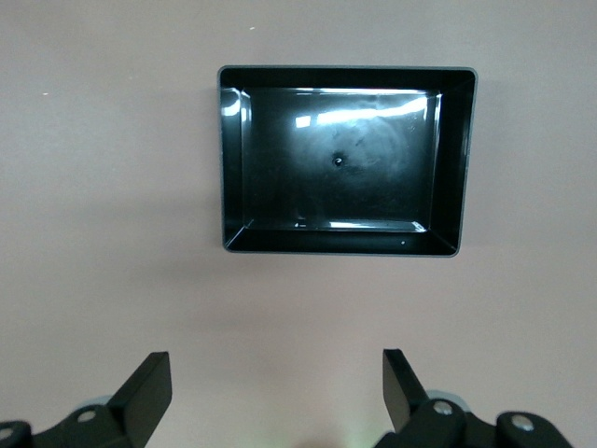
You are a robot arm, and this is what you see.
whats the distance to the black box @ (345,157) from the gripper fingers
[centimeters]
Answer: ~43.5cm
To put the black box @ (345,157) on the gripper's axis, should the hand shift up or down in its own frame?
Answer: up
